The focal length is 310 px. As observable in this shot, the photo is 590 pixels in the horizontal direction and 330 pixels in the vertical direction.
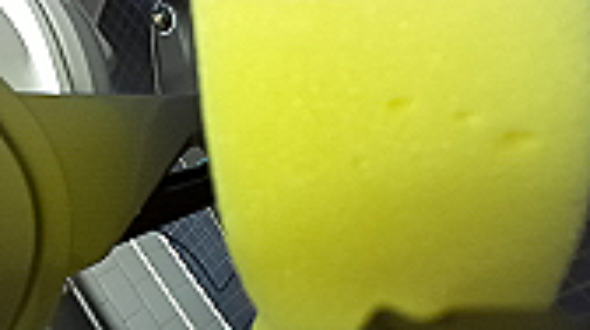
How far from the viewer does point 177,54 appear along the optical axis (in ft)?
1.935

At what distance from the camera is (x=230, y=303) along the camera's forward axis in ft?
2.056

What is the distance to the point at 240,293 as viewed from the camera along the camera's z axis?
0.610 meters

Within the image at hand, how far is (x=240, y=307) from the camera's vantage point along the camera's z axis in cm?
61.0

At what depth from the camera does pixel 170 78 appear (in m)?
0.611
